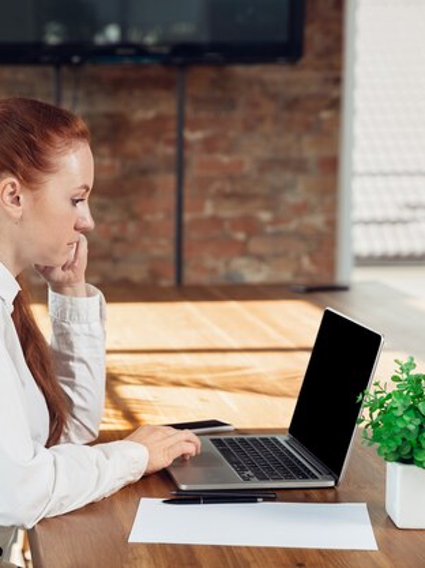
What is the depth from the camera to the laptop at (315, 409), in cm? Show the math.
Edges: (179, 490), (351, 318)
Physical size across the line of sight ≈ 36.4 cm
Size in the image = √((351 - 179)² + (490 - 318)²) = 243 px
Focal length ≈ 1130 px
Distance from the camera = focal length · physical size / size in the image = 1130 · 36.4 / 243 = 169.3 cm
